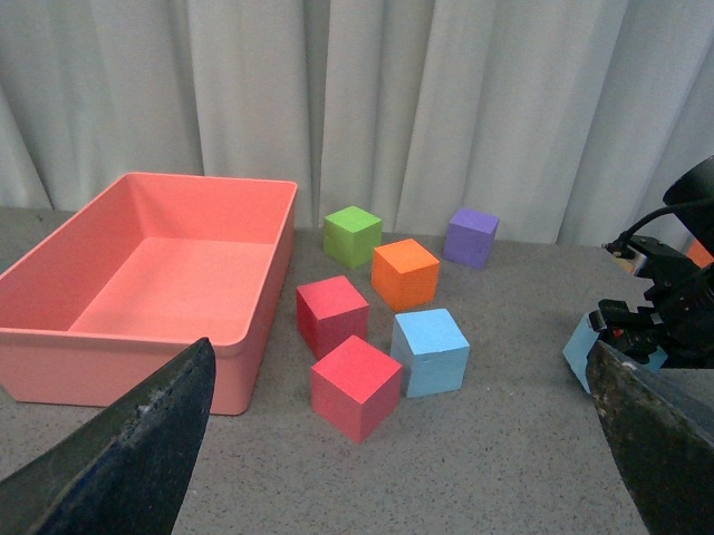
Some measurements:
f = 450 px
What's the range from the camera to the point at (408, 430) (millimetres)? About 415 millimetres
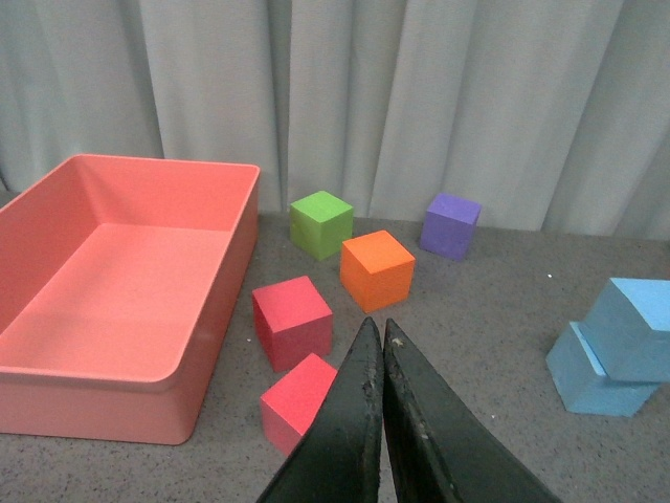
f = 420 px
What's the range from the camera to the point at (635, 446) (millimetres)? About 362 millimetres
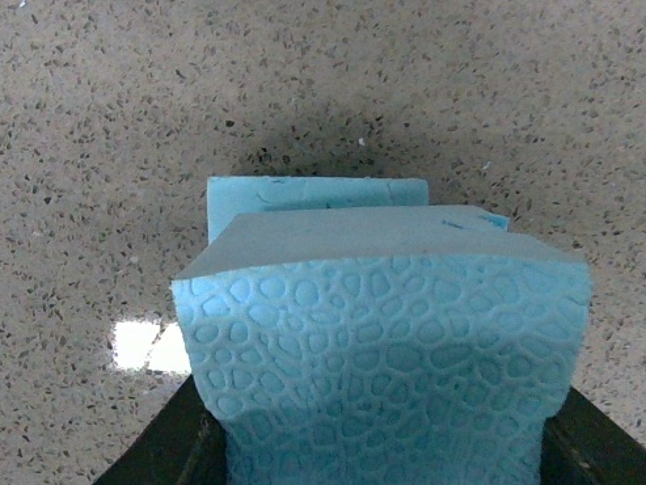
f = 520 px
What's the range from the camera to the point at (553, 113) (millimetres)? About 203 millimetres
